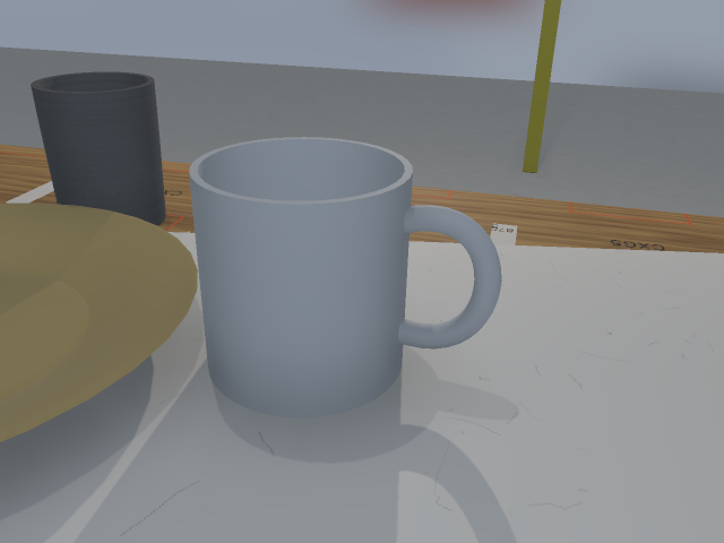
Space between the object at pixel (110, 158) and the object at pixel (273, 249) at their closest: 12.9 centimetres
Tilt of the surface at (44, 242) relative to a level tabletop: 24°
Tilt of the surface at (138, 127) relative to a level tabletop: 89°
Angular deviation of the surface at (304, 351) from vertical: 0°
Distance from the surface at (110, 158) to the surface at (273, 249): 20.1 centimetres
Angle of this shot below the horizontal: 26°
